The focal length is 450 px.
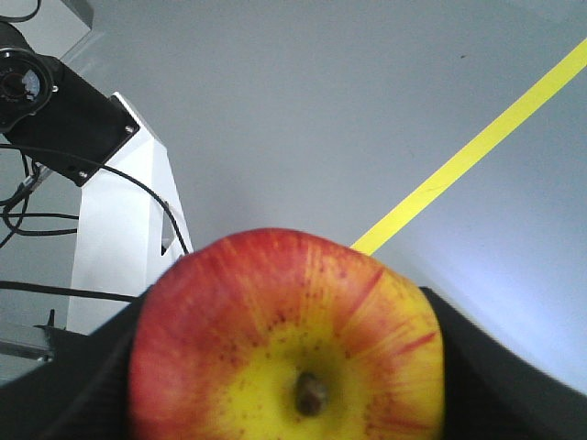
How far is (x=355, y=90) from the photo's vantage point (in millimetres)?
1398

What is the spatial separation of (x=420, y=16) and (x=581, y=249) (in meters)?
0.917

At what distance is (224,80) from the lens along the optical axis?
5.364 feet

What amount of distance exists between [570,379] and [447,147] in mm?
606

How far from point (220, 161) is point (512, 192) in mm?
863

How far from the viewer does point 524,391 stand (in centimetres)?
7.2

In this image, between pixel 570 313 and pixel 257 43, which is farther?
pixel 257 43

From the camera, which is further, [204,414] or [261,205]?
[261,205]

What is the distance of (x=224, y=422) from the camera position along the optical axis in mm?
81

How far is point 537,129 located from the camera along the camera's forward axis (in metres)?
1.148

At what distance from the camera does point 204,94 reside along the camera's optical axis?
1.651 m

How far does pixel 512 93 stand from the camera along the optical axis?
1211 mm

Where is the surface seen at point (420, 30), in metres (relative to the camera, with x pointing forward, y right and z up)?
(1.387, 0.391, 0.524)

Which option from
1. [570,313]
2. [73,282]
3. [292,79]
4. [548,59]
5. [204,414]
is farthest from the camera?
[292,79]

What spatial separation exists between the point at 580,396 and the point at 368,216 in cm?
115.0

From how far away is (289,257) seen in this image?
0.294ft

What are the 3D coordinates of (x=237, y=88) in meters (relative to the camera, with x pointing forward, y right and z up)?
(1.581, -0.190, 0.400)
